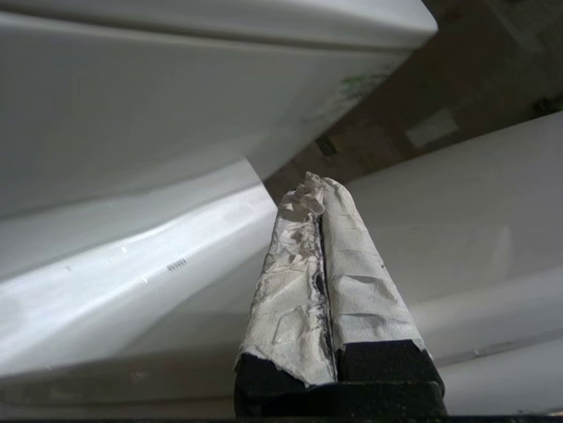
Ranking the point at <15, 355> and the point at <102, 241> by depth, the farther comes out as the point at <102, 241>.
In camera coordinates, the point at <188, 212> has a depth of 447 mm.
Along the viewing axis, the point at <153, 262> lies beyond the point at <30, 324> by 82 mm.
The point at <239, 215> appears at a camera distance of 500 mm.
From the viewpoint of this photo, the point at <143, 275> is 406 mm away.
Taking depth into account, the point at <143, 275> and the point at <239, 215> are 146 mm apart.
